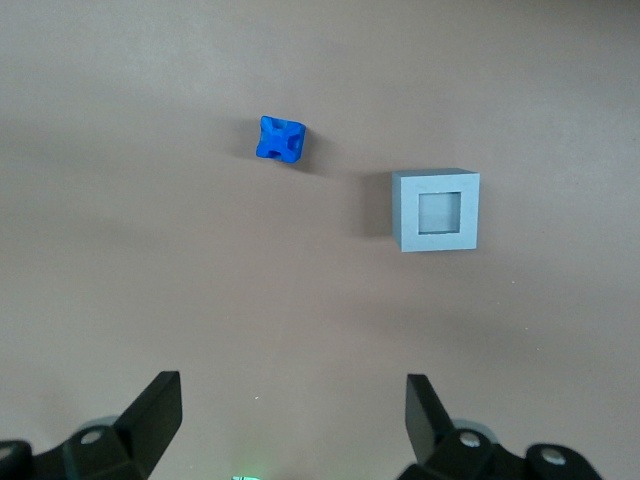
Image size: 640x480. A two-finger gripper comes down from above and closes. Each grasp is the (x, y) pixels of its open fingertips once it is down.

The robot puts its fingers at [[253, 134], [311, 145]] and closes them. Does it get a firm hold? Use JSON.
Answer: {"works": true}

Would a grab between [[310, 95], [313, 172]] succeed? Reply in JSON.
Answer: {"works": false, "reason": "slips"}

